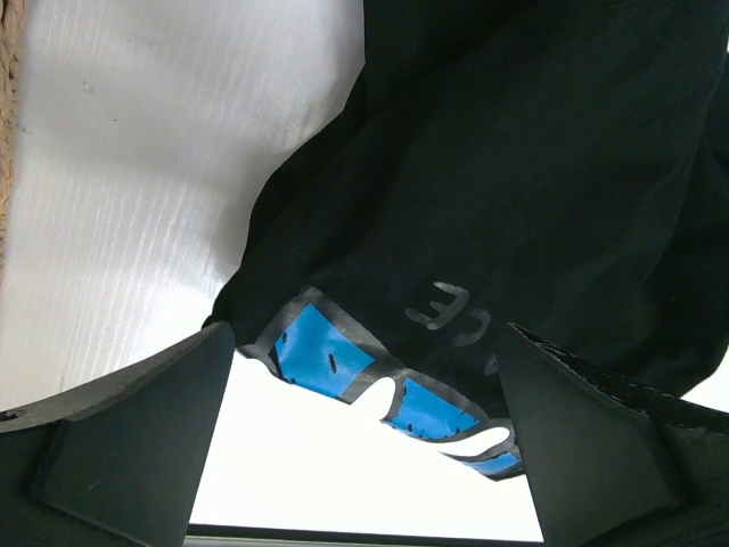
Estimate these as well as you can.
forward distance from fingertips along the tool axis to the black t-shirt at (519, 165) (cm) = 6.8
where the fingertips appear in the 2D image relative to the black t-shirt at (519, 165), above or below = below
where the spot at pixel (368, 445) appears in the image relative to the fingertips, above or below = below
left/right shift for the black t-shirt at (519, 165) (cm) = 6.3 to the right
